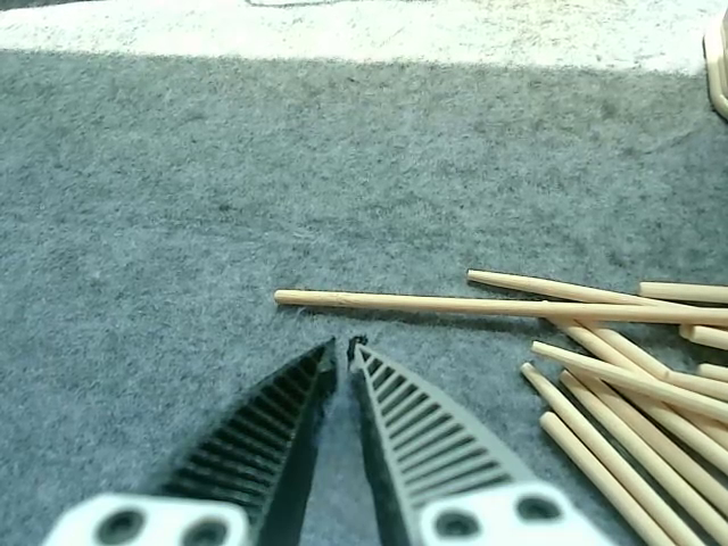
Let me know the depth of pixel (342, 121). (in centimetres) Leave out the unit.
24.7
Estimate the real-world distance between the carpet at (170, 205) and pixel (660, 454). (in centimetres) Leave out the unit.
21.5
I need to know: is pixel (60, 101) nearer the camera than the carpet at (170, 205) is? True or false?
false
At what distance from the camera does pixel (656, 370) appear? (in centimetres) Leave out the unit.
16.5
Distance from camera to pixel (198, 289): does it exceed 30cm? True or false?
false
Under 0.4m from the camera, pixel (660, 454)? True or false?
true
